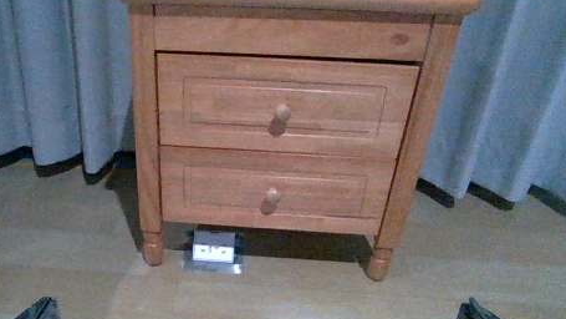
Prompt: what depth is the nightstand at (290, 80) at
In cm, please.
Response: 69.9 centimetres.

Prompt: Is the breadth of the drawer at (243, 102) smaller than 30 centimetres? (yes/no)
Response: Yes.

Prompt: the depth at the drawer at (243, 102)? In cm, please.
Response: 71.9 centimetres.

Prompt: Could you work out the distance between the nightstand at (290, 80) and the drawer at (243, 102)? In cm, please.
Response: 7.4 centimetres.

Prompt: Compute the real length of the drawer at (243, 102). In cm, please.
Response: 36.0 centimetres.

